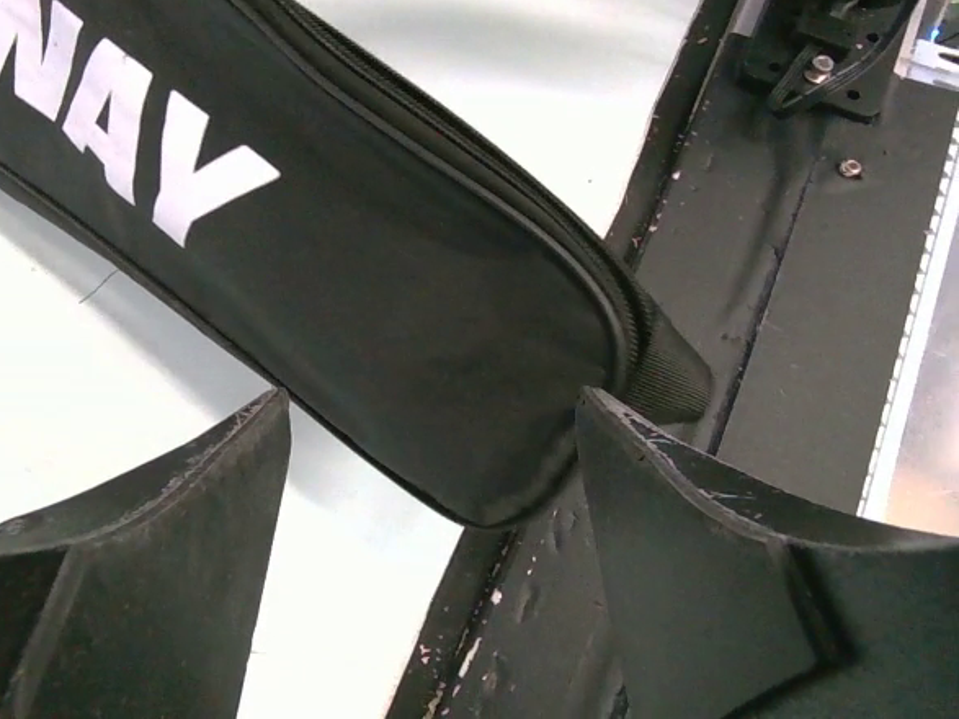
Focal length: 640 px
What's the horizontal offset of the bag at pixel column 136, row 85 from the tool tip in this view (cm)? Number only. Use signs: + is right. -9
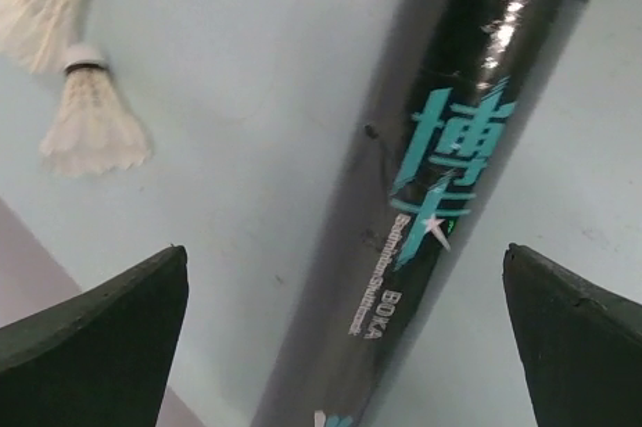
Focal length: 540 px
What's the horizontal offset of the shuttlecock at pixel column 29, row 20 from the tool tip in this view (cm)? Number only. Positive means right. -20
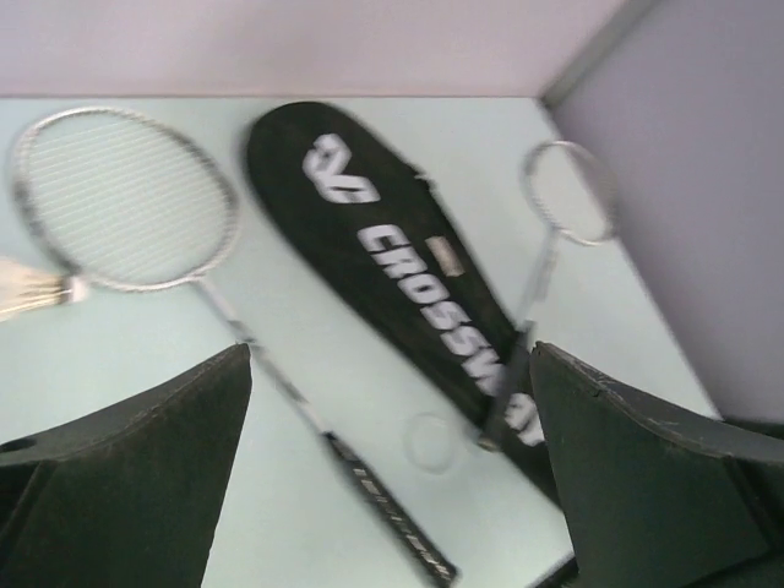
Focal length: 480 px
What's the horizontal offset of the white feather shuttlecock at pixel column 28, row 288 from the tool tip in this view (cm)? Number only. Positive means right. -32
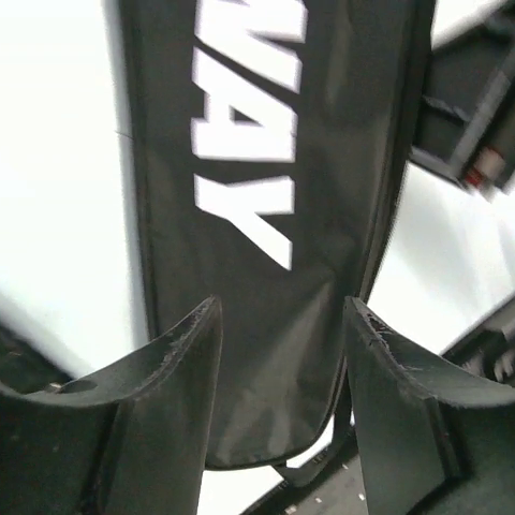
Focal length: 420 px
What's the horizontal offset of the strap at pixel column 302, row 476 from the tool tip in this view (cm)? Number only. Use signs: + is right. 1
